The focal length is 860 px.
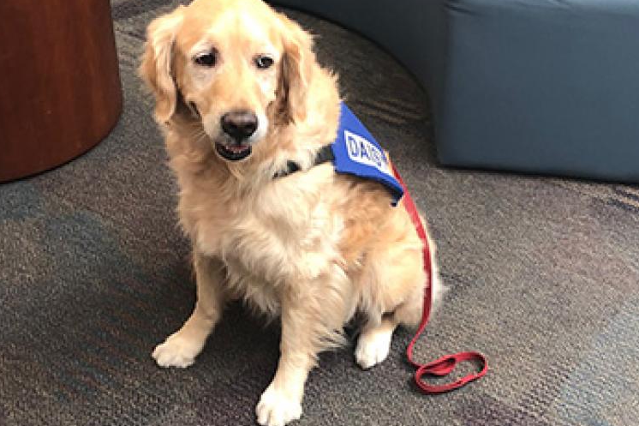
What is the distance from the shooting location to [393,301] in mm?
1727

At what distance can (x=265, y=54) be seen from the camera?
4.57 ft

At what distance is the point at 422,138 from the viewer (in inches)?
97.6

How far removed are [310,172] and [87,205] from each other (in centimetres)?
87

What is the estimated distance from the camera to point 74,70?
88.0 inches

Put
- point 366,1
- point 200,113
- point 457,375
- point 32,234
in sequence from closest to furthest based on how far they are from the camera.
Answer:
point 200,113 < point 457,375 < point 32,234 < point 366,1

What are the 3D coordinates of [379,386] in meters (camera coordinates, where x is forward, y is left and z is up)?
(1.72, -0.12, -0.34)

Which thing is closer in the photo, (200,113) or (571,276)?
(200,113)

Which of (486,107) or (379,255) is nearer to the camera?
(379,255)

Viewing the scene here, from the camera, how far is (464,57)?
219 centimetres

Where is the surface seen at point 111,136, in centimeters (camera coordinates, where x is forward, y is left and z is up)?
(244, 59, 22)

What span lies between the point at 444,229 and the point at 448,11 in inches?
21.4

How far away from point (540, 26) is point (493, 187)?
438mm

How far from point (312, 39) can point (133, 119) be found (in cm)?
108

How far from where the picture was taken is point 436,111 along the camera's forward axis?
7.77ft

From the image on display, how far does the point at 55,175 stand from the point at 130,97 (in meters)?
0.42

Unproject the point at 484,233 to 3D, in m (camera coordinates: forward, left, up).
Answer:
(2.13, -0.41, -0.05)

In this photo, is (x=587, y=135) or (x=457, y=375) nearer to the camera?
(x=457, y=375)

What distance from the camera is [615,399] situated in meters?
1.70

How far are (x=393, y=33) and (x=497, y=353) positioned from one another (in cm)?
132

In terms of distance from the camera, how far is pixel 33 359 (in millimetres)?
1762

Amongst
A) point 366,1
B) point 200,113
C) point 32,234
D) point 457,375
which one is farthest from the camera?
point 366,1

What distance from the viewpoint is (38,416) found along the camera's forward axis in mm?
1637
